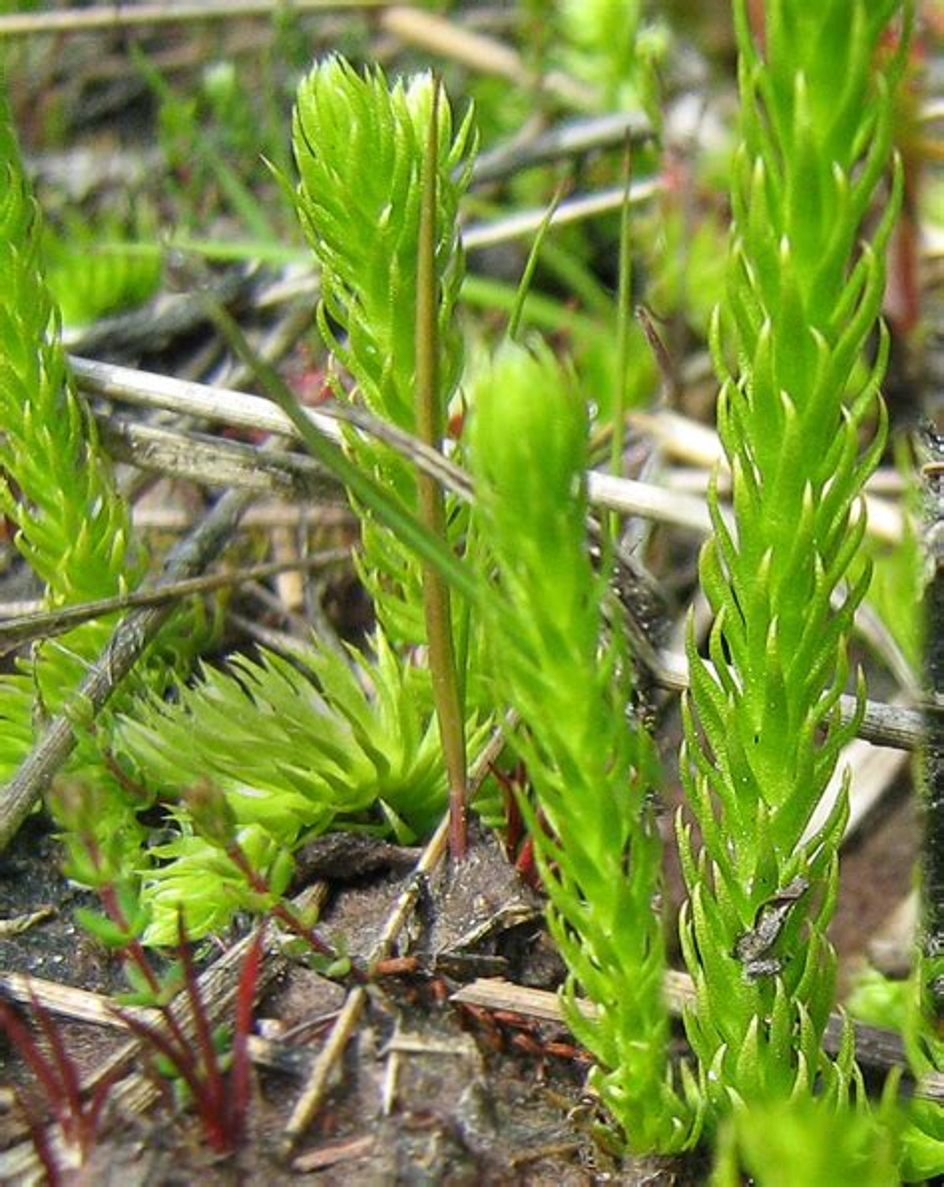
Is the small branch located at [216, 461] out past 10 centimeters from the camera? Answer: yes
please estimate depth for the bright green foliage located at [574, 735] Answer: roughly 10.6 centimeters
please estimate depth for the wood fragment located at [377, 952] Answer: roughly 12.7 centimeters
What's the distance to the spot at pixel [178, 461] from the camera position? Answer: roughly 15.5 centimeters
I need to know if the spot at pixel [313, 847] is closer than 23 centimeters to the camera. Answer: yes
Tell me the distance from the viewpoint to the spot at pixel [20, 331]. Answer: roughly 13.9 centimeters
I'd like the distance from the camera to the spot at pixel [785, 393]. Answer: roughly 10.7 centimeters
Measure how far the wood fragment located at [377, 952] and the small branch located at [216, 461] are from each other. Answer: roughly 4.4 centimeters
